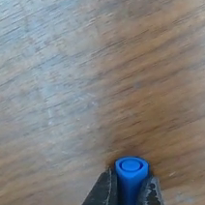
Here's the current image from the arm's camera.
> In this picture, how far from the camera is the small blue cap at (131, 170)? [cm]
about 13.7 cm
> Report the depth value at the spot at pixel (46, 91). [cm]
about 13.7 cm
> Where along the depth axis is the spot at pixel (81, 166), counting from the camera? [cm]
about 15.0 cm
